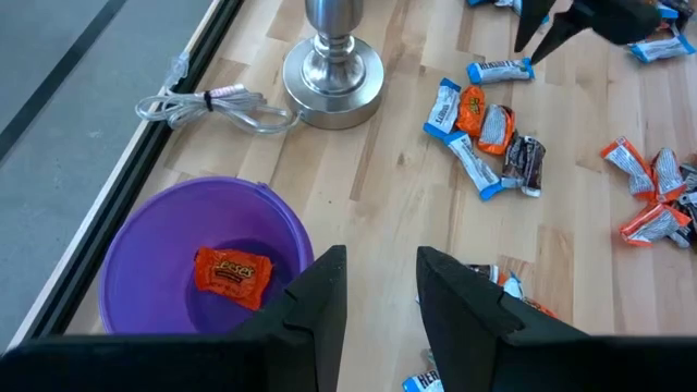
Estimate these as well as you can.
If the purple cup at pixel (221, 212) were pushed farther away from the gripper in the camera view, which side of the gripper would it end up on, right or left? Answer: Left
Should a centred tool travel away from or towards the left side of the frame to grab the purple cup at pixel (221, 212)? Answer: Towards
